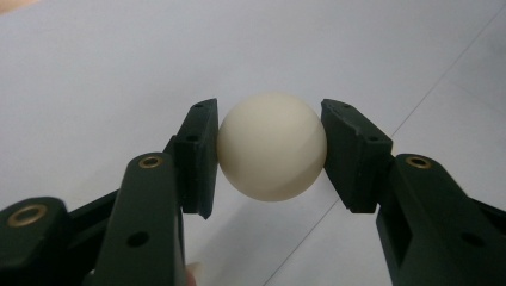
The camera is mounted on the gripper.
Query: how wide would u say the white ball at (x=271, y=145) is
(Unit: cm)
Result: 4.4 cm.
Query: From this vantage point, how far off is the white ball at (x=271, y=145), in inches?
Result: 3.7 in.
